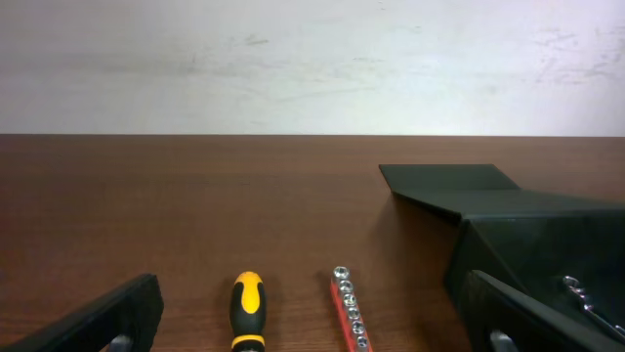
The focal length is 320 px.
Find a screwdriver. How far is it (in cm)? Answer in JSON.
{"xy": [248, 303], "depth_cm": 25.2}
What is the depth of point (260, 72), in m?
0.556
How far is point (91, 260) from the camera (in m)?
0.322
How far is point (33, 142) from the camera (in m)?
0.542
